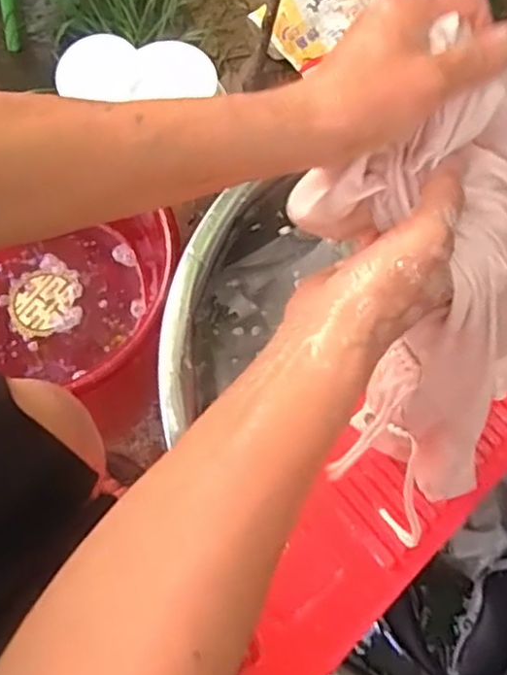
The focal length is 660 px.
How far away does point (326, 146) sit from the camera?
12.30 inches

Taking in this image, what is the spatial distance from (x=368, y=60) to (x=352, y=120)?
31 mm

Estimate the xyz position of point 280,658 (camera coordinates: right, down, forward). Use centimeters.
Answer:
(1.7, 23.7, 56.3)

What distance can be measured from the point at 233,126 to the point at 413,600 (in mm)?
490

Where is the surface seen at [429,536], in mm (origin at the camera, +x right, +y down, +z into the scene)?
(146, 159, 614)

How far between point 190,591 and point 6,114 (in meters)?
0.215

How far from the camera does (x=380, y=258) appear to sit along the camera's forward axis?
0.327 metres

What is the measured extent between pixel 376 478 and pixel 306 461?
33.7 cm

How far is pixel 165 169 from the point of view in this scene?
11.83 inches

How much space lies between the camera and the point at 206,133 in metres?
0.292

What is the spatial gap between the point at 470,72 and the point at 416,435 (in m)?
0.274

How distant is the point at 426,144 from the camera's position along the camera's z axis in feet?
1.121

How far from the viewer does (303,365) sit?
0.319 meters

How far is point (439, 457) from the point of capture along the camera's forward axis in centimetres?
52.5

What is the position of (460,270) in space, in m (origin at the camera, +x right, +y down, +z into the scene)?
(0.105, -0.038, 0.348)

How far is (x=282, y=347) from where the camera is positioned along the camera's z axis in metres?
0.332

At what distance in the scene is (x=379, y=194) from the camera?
35.6 cm

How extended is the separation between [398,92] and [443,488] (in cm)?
35.7
